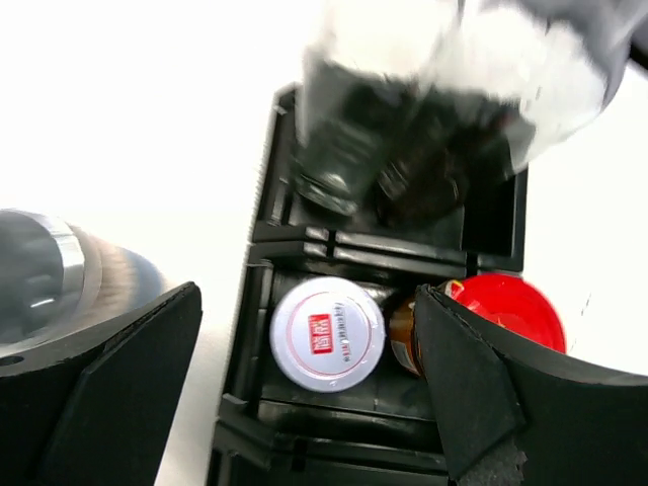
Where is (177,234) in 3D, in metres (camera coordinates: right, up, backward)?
(-0.116, 0.012, -0.313)

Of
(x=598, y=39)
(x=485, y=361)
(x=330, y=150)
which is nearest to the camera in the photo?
(x=485, y=361)

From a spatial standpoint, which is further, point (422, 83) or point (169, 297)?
point (422, 83)

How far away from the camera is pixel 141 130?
1.069 feet

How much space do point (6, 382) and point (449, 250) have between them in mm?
227

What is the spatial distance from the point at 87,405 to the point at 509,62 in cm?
17.0

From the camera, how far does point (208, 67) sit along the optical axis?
0.340 meters

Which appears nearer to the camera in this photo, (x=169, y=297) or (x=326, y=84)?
(x=169, y=297)

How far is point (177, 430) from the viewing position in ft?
0.945

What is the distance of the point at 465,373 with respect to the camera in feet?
0.320

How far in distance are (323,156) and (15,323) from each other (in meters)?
0.175

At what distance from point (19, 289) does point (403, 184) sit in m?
0.204

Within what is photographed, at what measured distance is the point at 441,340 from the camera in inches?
4.58

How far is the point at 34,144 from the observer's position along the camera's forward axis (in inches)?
12.46

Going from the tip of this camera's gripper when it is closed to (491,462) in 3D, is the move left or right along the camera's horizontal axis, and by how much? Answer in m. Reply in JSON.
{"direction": "right", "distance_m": 0.041}

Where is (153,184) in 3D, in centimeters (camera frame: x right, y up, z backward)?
(-13.8, 5.2, -31.9)

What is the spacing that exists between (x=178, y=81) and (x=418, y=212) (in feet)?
0.754

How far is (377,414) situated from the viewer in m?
0.298

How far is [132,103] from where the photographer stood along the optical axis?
32.9cm

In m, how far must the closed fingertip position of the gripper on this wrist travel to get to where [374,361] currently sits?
0.084

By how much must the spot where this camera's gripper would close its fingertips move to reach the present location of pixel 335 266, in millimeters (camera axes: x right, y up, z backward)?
(13, 5, -101)

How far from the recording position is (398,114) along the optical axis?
182 mm

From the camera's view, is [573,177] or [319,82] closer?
[319,82]

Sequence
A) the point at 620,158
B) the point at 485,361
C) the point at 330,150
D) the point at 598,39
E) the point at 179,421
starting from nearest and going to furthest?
the point at 485,361, the point at 598,39, the point at 330,150, the point at 179,421, the point at 620,158

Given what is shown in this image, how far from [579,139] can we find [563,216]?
0.077 metres

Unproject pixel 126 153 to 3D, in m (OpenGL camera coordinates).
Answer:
(-0.162, 0.078, -0.321)

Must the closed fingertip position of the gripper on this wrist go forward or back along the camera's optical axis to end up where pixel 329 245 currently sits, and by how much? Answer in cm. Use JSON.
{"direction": "forward", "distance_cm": 9.2}
